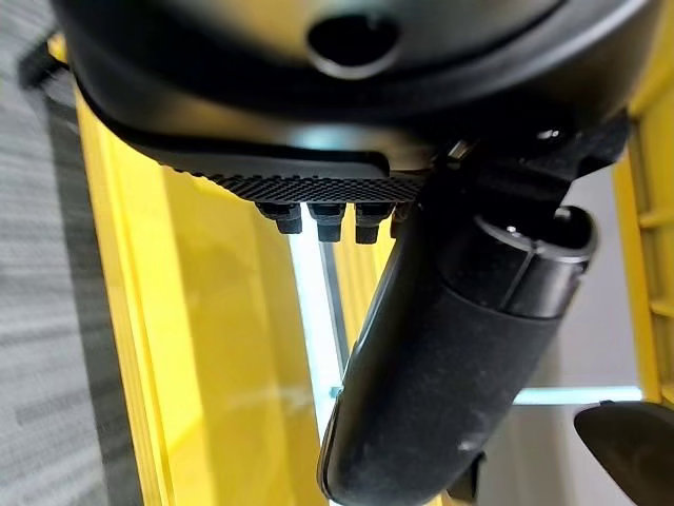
How far away from the viewer does point 605,52 sit? In mm, please. Return JSON.
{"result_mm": 42}
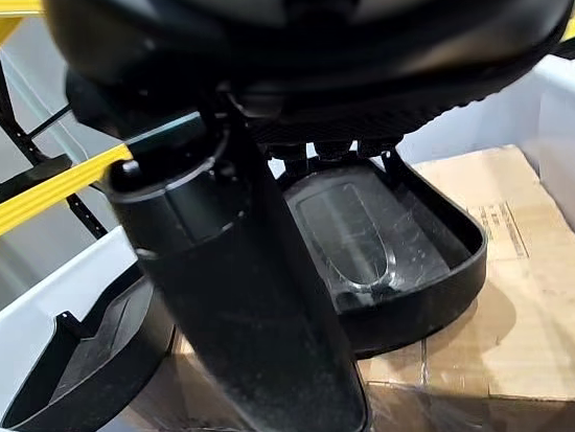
How far away from the viewer does point 372,118 sit? In mm, please. Return JSON.
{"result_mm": 64}
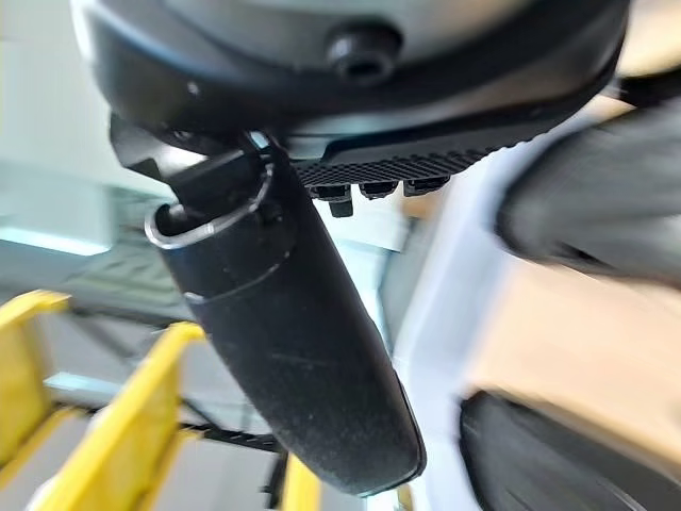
How far away from the viewer does point 305,427 sit? In mm, please. Return JSON.
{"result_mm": 75}
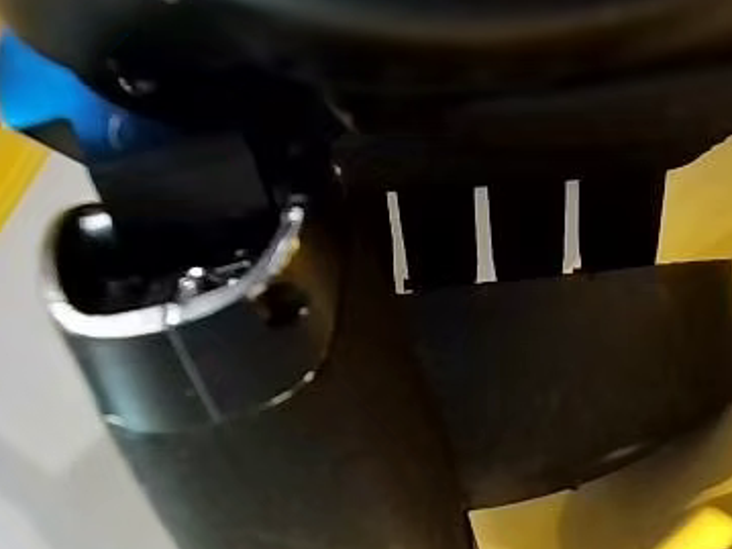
How far away from the viewer does point 722,456 sit? In mm, please. Return JSON.
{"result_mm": 101}
